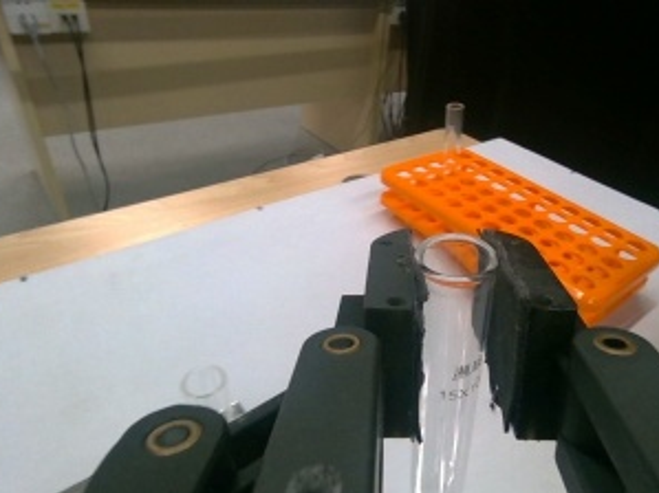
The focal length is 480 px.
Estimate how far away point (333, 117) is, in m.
2.099
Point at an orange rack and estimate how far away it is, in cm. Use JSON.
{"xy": [452, 192], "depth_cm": 44.6}
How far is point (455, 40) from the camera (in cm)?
143.0
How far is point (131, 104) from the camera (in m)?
1.387
